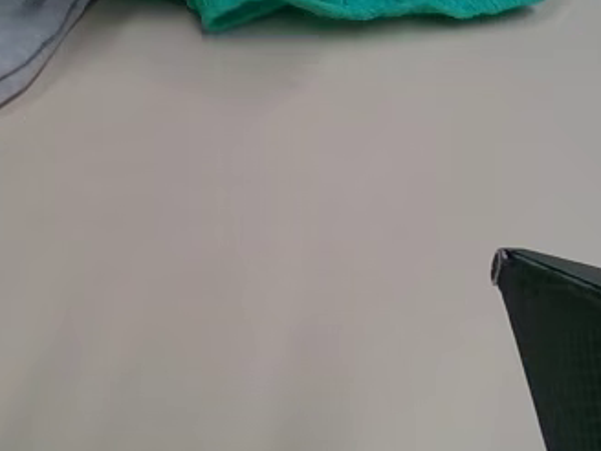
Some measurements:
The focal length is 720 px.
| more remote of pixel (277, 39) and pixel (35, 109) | Pixel (277, 39). |
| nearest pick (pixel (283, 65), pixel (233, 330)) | Pixel (233, 330). |
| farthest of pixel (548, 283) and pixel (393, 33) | Pixel (393, 33). |
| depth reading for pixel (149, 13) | 403 mm. |
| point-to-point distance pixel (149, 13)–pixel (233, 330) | 243 mm. |
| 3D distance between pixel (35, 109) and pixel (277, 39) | 137 mm. |
